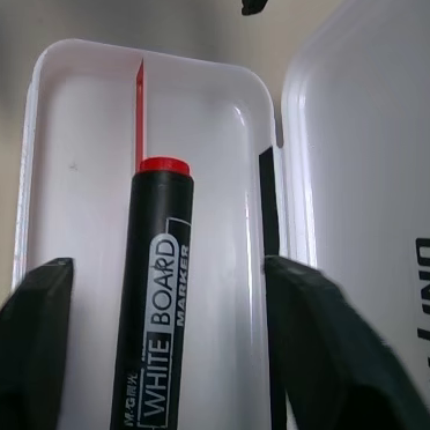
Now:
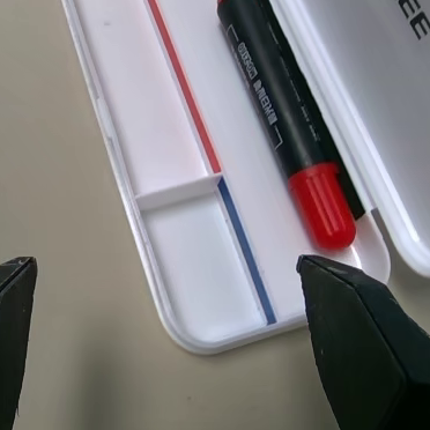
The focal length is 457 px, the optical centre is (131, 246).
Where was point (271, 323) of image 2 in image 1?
out of view
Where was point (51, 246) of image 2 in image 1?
out of view
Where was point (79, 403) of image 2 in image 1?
out of view
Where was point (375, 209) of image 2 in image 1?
out of view
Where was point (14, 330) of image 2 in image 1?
on the gripper
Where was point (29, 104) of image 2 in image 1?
out of view
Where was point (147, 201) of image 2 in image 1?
out of view
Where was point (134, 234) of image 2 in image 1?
out of view
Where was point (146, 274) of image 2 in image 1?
out of view
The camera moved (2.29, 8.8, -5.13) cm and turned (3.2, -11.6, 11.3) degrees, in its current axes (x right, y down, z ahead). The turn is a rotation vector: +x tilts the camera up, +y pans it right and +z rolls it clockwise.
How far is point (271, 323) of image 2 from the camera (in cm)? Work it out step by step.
In image 1: out of view, so can't triangulate
Estimated depth ≈ 16.8 cm
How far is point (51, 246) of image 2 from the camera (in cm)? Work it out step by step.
In image 1: out of view, so can't triangulate
Estimated depth ≈ 18.4 cm
